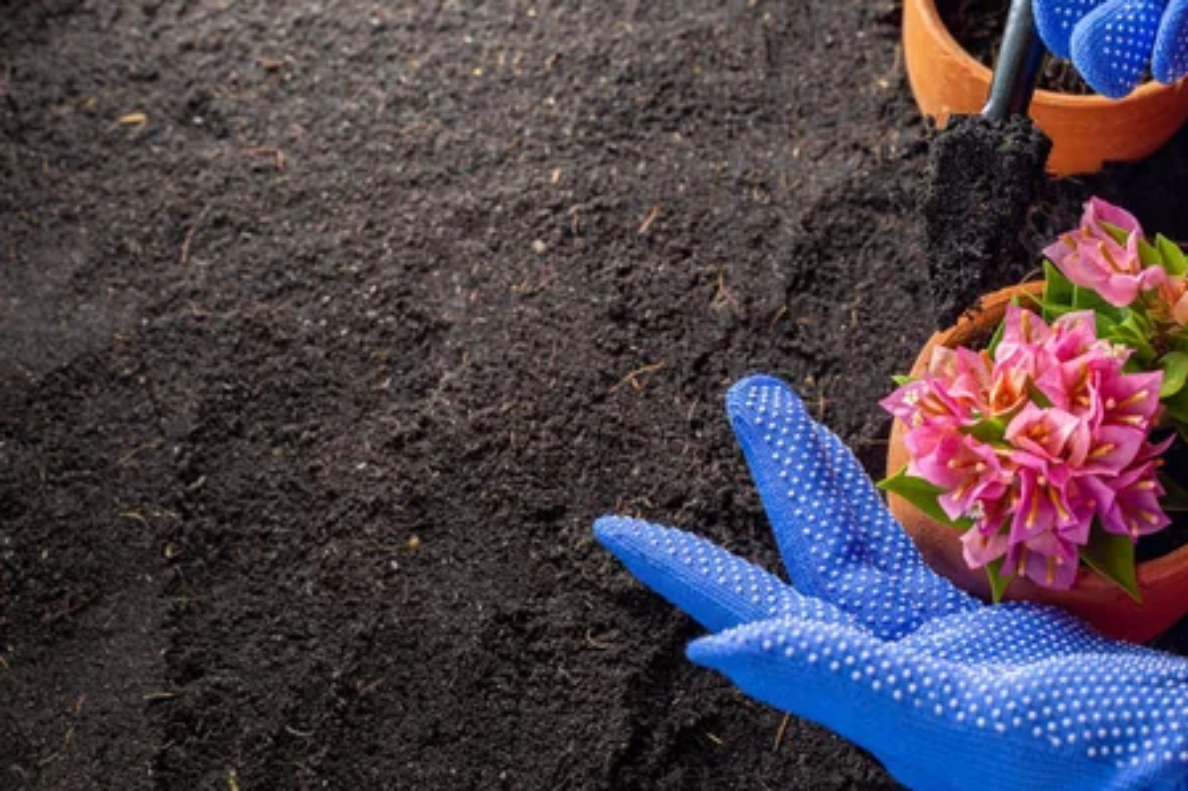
gripper aperture needed for the pink bougainvillea flower seen at <1035, 445>?
Around 3.0 inches
How far does the camera sit from the clay flower pot with flowers seen at <1099, 421>?
Around 24.9 inches
